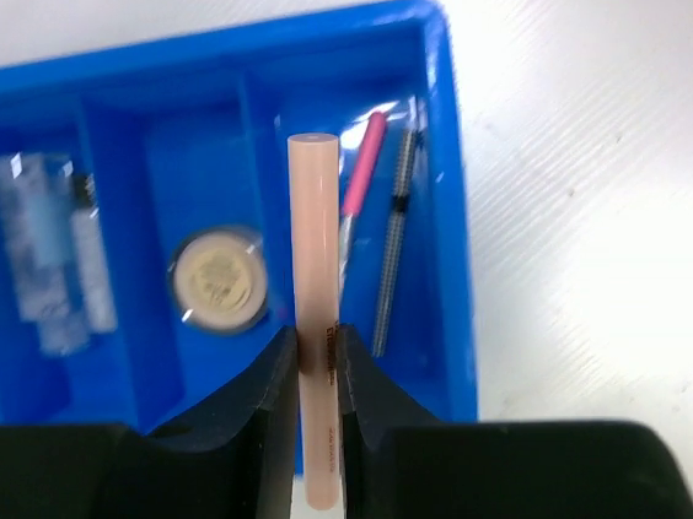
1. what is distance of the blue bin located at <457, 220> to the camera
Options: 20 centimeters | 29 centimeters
20 centimeters
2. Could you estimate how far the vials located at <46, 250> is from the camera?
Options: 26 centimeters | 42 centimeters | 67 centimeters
26 centimeters
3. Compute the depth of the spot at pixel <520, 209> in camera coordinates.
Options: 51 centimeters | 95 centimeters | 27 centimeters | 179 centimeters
27 centimeters
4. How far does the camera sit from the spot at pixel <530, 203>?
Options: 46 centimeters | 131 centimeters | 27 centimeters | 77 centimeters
27 centimeters
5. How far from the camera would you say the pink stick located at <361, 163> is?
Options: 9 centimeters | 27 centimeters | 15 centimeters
27 centimeters
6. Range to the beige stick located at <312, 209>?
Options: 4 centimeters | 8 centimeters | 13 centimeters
13 centimeters
